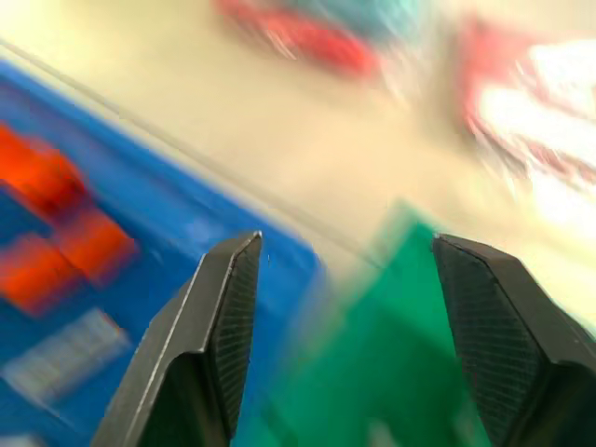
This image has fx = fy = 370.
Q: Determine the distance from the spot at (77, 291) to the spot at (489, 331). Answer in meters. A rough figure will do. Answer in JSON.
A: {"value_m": 0.19}
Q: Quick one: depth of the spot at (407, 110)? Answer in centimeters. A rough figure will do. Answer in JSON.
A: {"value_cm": 32}
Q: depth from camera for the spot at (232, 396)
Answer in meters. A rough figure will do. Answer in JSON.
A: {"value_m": 0.07}
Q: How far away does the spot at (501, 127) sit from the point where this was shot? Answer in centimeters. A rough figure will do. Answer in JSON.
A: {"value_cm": 29}
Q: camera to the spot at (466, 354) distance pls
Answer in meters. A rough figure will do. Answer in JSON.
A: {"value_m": 0.08}
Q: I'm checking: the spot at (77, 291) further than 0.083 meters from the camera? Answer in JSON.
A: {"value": true}
